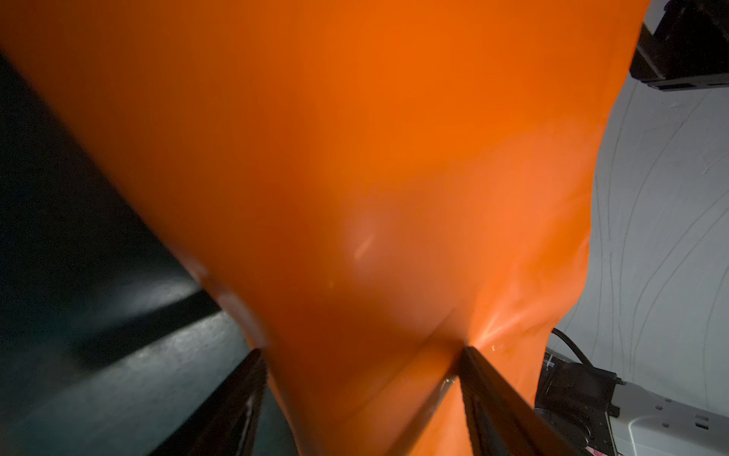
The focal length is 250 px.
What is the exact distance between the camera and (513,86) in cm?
6.0

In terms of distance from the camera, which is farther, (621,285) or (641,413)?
(621,285)

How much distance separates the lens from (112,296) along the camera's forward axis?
0.258ft

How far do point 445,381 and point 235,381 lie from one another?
0.08 metres

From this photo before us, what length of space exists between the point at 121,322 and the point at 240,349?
0.147ft

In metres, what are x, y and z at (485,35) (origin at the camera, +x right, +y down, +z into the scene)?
(0.027, -0.038, 0.055)

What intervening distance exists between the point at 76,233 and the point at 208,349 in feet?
0.19

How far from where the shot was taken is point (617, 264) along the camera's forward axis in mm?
560

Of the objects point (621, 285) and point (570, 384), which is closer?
point (570, 384)

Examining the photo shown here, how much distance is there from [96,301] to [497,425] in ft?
0.40

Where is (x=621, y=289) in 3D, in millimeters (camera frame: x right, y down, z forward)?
(588, 141, 576)

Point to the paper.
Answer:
(355, 158)

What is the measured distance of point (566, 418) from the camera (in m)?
0.34

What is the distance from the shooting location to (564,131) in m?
0.07

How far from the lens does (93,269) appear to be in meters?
0.07

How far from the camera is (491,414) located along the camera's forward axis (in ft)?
0.24

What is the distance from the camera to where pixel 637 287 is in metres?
0.55

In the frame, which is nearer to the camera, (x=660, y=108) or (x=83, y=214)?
(x=83, y=214)
